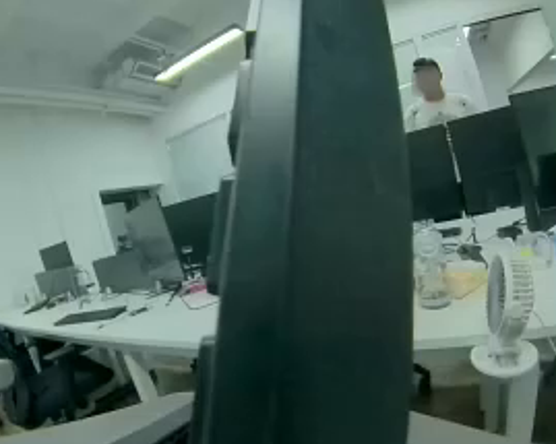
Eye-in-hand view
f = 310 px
Find the depth of the surface at (x=486, y=52). Round it. Use a full sentence.
The camera sees the surface at (x=486, y=52) at a depth of 2.8 m.
How far is the surface at (x=168, y=114) from where the picture was taken? Round it. Use a full sentence.
In camera coordinates, the surface at (x=168, y=114) has a depth of 4.5 m.
Does the camera see the surface at (x=73, y=23) at a greater distance than the surface at (x=459, y=376)? Yes or no?
Yes
In this picture, how far from the camera is the surface at (x=532, y=170)? Round it. Use a full sentence.
The depth at the surface at (x=532, y=170) is 0.8 m.
From where this photo was taken, how far away is the surface at (x=507, y=81)? Round it. Use a full sentence.
The distance between the lens and the surface at (x=507, y=81) is 2.8 m.
Please verify whether the lens is less than 0.03 m from the surface at (x=331, y=58). Yes or no?
No
Please compute the straight-line distance between the surface at (x=532, y=170) and the surface at (x=486, y=52). Round it. Use a full sentence.
The surface at (x=486, y=52) lies at a distance from the surface at (x=532, y=170) of about 3.0 m.
